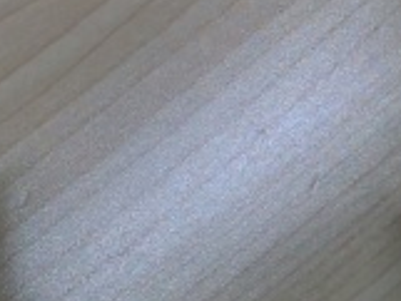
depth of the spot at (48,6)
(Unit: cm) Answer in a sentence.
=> From the viewpoint of this photo, the spot at (48,6) is 12.3 cm away.
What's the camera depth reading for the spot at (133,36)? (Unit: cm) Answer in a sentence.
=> The spot at (133,36) appears at a camera distance of 12.1 cm.
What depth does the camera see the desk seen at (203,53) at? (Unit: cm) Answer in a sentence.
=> The desk seen at (203,53) sits 12.0 cm from the camera.
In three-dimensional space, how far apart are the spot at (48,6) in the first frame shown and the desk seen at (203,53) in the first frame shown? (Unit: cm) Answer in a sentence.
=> The spot at (48,6) in the first frame shown and the desk seen at (203,53) in the first frame shown sit about 3.7 cm from each other.
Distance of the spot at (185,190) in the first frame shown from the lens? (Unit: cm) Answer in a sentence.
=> The distance between the lens and the spot at (185,190) in the first frame shown is 10.7 cm.
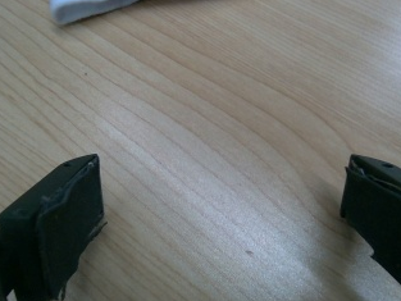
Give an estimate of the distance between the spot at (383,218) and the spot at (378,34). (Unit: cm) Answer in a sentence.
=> The segment joining the spot at (383,218) and the spot at (378,34) has a length of 11.8 cm.
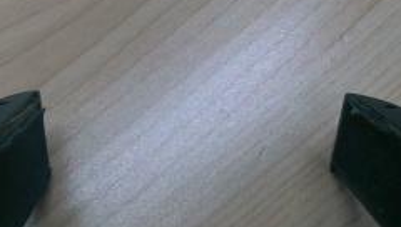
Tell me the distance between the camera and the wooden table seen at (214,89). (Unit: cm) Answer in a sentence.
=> The range from the camera to the wooden table seen at (214,89) is 11.5 cm.
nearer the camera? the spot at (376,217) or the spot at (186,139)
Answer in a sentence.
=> Depth-wise, of the spot at (376,217) and the spot at (186,139), the nearer is the spot at (376,217).
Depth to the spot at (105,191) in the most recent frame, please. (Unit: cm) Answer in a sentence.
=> From where the picture was taken, the spot at (105,191) in the most recent frame is about 9.9 cm away.
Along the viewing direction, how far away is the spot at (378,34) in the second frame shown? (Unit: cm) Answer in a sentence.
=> The camera depth at the spot at (378,34) in the second frame shown is 14.6 cm.
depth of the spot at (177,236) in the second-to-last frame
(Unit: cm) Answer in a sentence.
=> The camera is separated from the spot at (177,236) in the second-to-last frame by 9.8 cm.
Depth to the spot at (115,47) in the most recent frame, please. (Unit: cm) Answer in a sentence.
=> As far as I can tell, the spot at (115,47) in the most recent frame is 11.7 cm from the camera.
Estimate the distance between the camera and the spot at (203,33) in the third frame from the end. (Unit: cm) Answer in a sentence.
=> The spot at (203,33) in the third frame from the end lies at roughly 12.3 cm from the camera.
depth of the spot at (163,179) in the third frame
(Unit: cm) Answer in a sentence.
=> The depth of the spot at (163,179) in the third frame is 10.2 cm.
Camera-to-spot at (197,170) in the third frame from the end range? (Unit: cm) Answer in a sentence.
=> Along the camera's viewing axis, the spot at (197,170) in the third frame from the end is 10.9 cm out.
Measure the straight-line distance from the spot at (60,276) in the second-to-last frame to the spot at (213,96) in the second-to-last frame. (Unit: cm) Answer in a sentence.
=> The real-world distance between the spot at (60,276) in the second-to-last frame and the spot at (213,96) in the second-to-last frame is approximately 9.1 cm.
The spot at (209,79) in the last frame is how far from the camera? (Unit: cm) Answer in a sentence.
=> The spot at (209,79) in the last frame has a depth from the camera of 11.6 cm.
